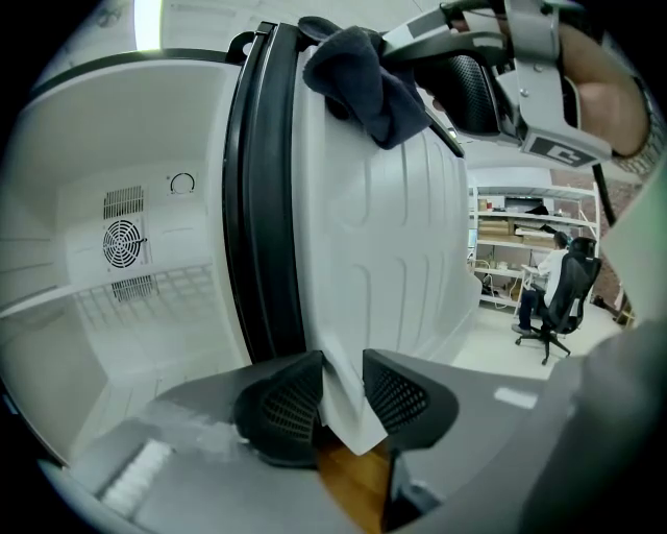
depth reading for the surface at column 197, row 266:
23.4 centimetres
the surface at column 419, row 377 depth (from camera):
6.5 centimetres
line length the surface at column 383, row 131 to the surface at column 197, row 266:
34.4 centimetres
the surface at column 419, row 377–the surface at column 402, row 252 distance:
12.2 centimetres
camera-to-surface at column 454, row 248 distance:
24.5 centimetres
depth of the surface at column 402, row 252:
15.9 centimetres
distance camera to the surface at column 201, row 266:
24.0 centimetres
